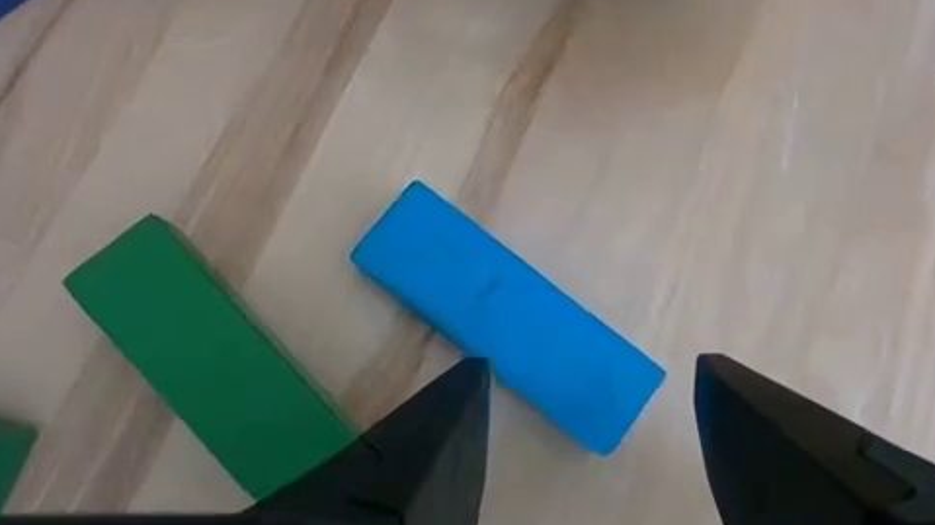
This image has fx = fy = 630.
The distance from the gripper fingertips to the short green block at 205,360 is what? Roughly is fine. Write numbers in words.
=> Eight centimetres
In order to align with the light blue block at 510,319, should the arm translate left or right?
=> Left
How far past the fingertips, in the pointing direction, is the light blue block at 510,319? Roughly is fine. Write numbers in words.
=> Four centimetres
